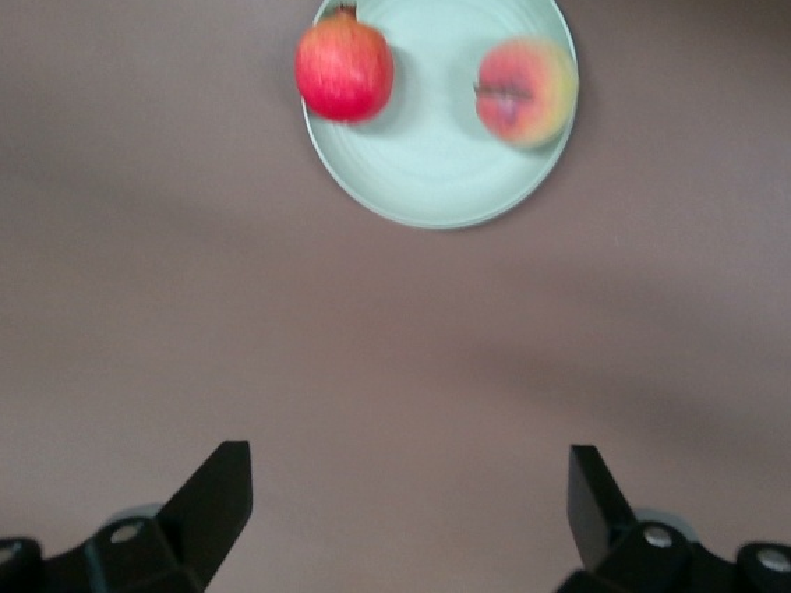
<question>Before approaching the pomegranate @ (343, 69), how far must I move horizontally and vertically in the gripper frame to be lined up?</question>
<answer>To line the gripper up with the pomegranate @ (343, 69) in its own frame, it should move 6.3 cm to the left and 17.0 cm up.</answer>
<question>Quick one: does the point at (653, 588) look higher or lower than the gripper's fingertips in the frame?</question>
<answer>The point at (653, 588) is lower in the frame.</answer>
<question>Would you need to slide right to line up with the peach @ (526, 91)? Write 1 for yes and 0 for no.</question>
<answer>1</answer>
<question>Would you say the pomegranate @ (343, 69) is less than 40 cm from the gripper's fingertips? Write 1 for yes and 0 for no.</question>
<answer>1</answer>
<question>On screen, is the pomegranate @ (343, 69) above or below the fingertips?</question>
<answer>The pomegranate @ (343, 69) appears above the fingertips in the photo.</answer>
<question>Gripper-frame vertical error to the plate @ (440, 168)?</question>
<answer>For the arm to point straight at the plate @ (440, 168), its up/down shift in the gripper frame is 10.4 cm up.</answer>
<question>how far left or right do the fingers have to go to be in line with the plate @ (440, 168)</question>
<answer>The side-to-side move that centers the gripper on the plate @ (440, 168) is 0.5 cm to the right.</answer>
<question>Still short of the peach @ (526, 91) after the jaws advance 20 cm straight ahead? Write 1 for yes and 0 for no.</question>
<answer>1</answer>
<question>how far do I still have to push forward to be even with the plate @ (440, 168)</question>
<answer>The approach depth from the fingertips to the plate @ (440, 168) is about 32.2 cm.</answer>
